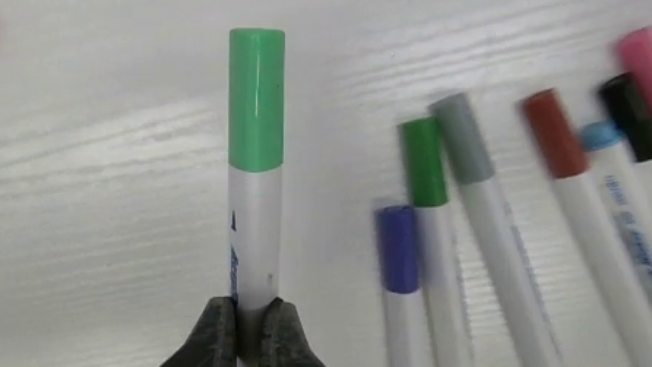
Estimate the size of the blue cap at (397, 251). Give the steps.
Real size ≈ 3.1 cm
Edge pixels: (395, 206), (400, 292)
Size in the image = √((400 - 395)² + (292 - 206)²) = 86 px
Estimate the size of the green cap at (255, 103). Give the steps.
Real size ≈ 2.9 cm
Edge pixels: (255, 171), (257, 30)
Size in the image = √((257 - 255)² + (171 - 30)²) = 141 px
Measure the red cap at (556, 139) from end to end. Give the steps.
Real size ≈ 3.1 cm
Edge pixels: (536, 94), (573, 176)
Size in the image = √((573 - 536)² + (176 - 94)²) = 90 px
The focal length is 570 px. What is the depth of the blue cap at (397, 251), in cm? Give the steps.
Depth = focal length × real size / size in the image = 570 × 3.1 / 86 = 20.5 cm
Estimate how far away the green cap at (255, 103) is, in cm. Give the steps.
Depth = focal length × real size / size in the image = 570 × 2.9 / 141 = 11.7 cm
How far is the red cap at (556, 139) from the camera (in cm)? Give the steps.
Depth = focal length × real size / size in the image = 570 × 3.1 / 90 = 19.6 cm
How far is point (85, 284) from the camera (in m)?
0.21
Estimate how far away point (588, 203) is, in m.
0.20
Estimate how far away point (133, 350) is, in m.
0.21
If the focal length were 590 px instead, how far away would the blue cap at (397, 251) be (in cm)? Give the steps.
Depth = focal length × real size / size in the image = 590 × 3.1 / 86 = 21.3 cm
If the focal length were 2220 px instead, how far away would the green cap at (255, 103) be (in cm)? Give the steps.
Depth = focal length × real size / size in the image = 2220 × 2.9 / 141 = 45.7 cm
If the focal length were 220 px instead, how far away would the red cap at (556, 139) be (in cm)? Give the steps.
Depth = focal length × real size / size in the image = 220 × 3.1 / 90 = 7.6 cm
